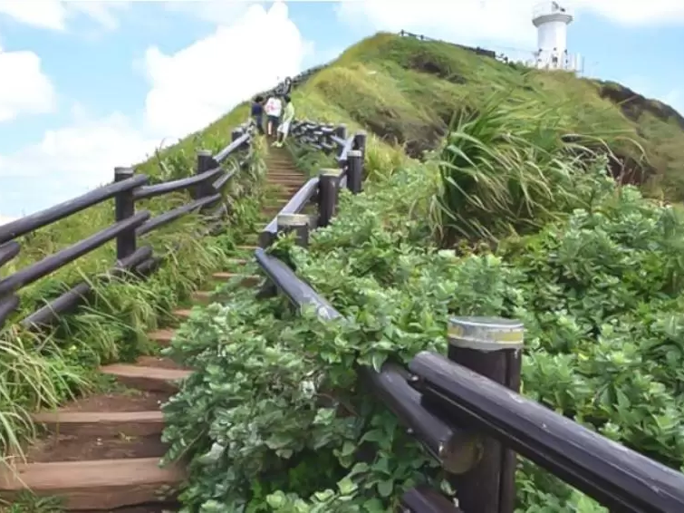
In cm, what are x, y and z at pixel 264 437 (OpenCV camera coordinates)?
(-23, 55, 214)

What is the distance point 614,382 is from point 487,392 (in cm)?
72

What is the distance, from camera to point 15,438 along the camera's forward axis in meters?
2.93

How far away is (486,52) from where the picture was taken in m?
28.9

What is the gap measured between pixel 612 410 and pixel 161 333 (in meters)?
3.31

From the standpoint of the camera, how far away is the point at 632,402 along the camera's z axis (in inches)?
68.4

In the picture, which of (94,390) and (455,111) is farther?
(455,111)

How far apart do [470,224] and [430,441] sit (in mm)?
2736

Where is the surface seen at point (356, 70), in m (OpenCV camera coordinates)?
(0.50, -6.58, 25.19)

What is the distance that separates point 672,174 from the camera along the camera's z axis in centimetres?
443

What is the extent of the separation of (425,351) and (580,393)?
0.41m

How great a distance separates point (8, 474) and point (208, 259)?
10.5ft

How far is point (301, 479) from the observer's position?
2.05 meters

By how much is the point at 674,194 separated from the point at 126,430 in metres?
3.46

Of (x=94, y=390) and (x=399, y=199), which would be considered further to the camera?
(x=399, y=199)

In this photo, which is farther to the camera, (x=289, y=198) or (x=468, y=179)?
(x=289, y=198)

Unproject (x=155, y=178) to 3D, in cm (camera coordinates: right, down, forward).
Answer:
(-224, -94, 845)

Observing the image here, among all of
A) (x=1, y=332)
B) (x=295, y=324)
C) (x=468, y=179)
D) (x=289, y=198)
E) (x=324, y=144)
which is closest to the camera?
(x=295, y=324)

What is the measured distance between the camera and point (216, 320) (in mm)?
3022

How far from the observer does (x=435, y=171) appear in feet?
16.3

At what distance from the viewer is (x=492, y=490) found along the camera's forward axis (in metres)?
1.35

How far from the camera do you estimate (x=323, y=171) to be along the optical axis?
5.00 m

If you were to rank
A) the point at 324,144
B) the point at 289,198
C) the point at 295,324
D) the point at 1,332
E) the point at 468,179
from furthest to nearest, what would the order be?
1. the point at 324,144
2. the point at 289,198
3. the point at 468,179
4. the point at 1,332
5. the point at 295,324
